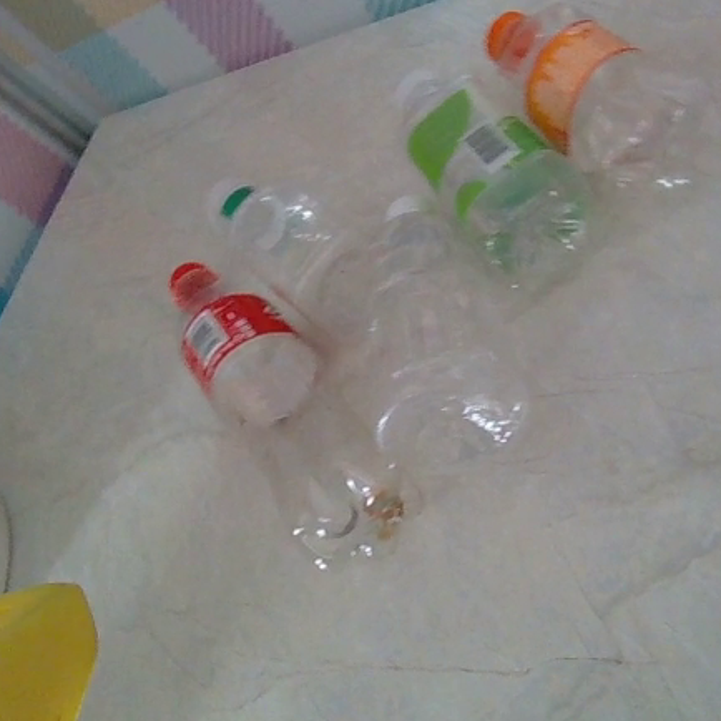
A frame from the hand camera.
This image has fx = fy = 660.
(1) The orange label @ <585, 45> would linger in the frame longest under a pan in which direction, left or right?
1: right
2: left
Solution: 1: right
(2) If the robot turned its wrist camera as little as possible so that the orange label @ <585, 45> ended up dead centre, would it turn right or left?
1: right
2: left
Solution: 1: right
